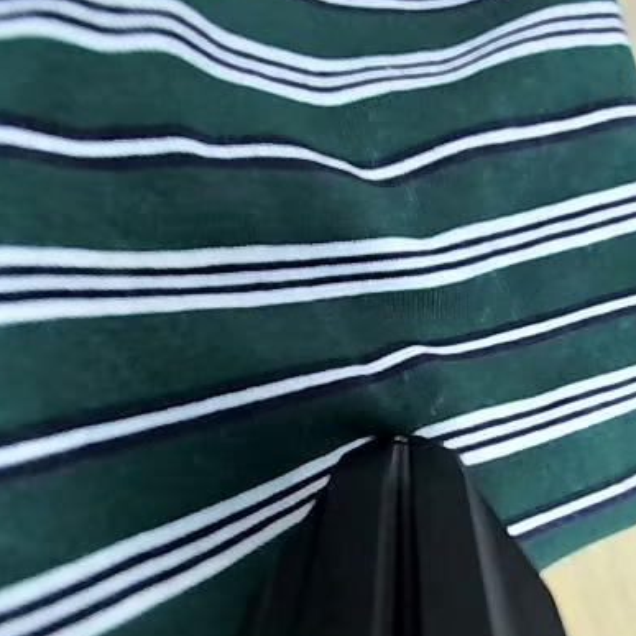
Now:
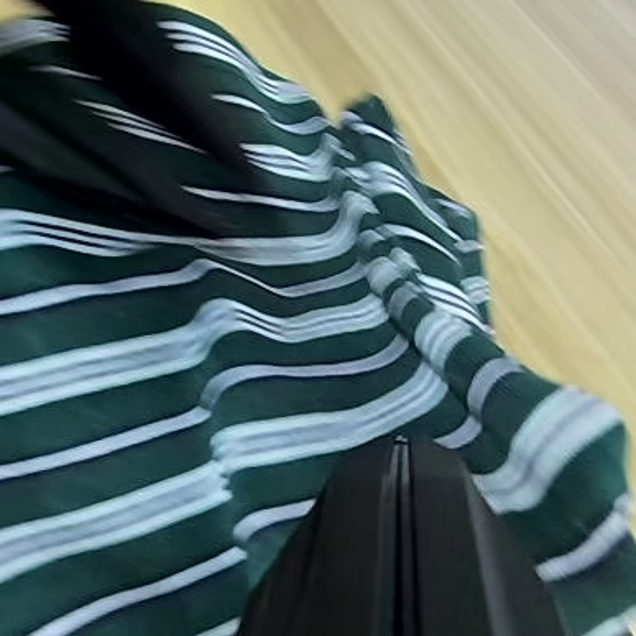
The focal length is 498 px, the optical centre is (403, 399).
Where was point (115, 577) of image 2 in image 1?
moved
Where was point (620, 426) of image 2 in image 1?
moved
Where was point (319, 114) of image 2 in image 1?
out of view
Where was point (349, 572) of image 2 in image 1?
on the gripper
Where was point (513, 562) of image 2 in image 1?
on the gripper
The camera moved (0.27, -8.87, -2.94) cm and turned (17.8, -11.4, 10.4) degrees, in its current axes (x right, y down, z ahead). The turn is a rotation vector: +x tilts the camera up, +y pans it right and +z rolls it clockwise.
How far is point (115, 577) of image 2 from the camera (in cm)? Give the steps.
Match in image 1: it moved, so can't triangulate
Depth by eye ≈ 11.3 cm
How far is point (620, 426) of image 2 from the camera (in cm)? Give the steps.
Match in image 1: it moved, so can't triangulate
Depth by eye ≈ 11.3 cm
